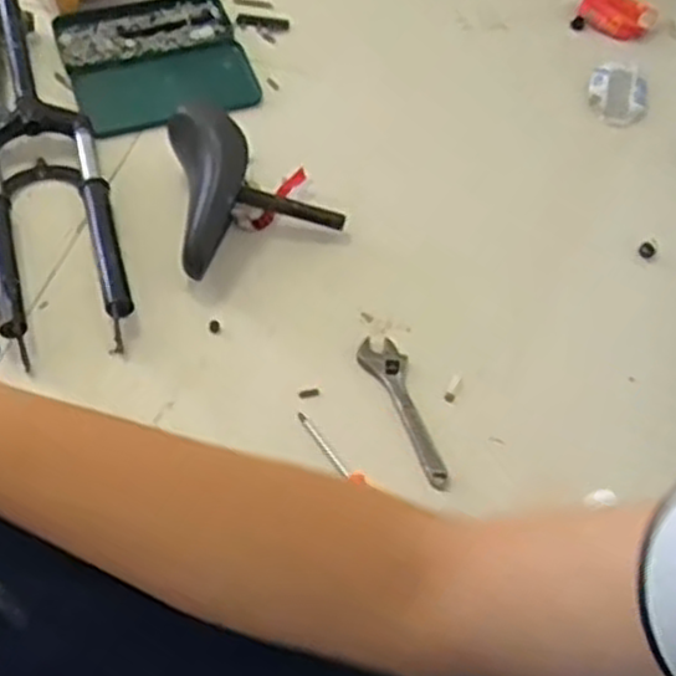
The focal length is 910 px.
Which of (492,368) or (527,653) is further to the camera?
(492,368)

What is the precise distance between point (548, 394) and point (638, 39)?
0.63 meters

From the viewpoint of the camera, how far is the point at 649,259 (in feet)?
3.82

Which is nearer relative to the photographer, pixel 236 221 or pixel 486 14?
pixel 236 221

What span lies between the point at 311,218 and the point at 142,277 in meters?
0.22

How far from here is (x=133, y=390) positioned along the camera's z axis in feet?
3.30

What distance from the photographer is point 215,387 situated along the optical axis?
100.6cm

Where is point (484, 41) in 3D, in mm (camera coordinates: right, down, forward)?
(217, -444, 1395)

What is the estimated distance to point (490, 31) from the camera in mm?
1400

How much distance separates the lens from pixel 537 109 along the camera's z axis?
1.33 m

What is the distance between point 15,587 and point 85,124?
0.94 metres

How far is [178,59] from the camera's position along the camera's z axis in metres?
1.30

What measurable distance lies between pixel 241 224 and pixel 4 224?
28.3 cm

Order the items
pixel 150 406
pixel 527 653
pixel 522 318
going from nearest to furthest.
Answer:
pixel 527 653
pixel 150 406
pixel 522 318

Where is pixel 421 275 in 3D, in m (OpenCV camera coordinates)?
(0.097, -0.073, 1.074)

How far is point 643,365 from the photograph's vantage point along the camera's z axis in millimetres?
1056

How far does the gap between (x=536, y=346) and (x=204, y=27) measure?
0.67m

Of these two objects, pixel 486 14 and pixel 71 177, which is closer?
pixel 71 177

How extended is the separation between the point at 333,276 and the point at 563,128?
0.47m

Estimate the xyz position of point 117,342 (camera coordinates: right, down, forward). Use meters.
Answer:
(-0.249, 0.005, 1.015)

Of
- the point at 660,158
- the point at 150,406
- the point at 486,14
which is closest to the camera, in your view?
the point at 150,406

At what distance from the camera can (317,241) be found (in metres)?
1.12

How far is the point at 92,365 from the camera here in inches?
39.96
